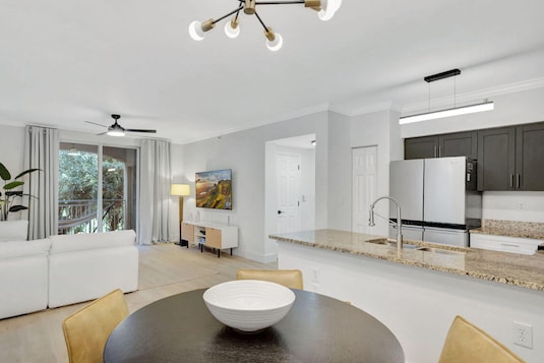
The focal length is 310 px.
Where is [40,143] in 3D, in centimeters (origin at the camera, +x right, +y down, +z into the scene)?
(-455, -74, 581)

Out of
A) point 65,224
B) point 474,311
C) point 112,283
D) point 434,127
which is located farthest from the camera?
point 65,224

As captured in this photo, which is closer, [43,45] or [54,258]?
[43,45]

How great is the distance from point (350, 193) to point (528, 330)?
3294mm

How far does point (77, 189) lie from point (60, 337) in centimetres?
463

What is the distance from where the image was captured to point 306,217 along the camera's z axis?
269 inches

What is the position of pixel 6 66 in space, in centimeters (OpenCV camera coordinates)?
(-275, -119, 306)

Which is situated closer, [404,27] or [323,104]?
[404,27]

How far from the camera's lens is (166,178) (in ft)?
24.7

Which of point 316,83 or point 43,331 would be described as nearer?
point 43,331

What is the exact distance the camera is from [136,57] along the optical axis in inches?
114

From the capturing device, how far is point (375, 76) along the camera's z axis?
3.52 metres

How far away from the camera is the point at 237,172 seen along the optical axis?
6.18 metres

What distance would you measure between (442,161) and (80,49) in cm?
414

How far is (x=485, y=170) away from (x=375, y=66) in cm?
210

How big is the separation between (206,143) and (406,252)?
554cm

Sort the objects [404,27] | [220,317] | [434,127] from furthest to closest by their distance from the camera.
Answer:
[434,127] > [404,27] > [220,317]

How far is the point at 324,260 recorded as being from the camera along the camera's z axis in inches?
104

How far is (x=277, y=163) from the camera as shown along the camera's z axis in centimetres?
617

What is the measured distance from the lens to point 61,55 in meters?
2.81

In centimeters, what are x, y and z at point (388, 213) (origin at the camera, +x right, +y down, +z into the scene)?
(164, 45, 449)

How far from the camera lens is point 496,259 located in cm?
205

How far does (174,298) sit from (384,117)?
4013 millimetres
